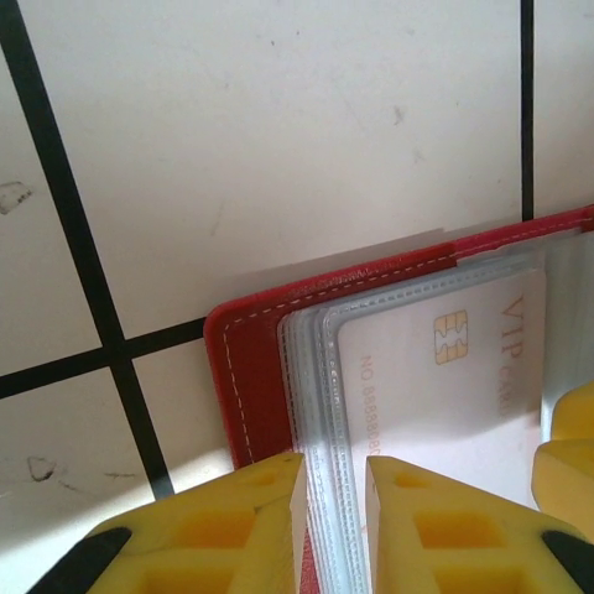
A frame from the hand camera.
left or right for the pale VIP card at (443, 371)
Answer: right
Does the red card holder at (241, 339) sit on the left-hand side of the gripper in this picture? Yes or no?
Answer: Yes.
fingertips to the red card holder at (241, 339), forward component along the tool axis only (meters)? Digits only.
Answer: 0.012
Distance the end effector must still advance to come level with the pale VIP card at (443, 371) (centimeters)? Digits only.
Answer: 2.2
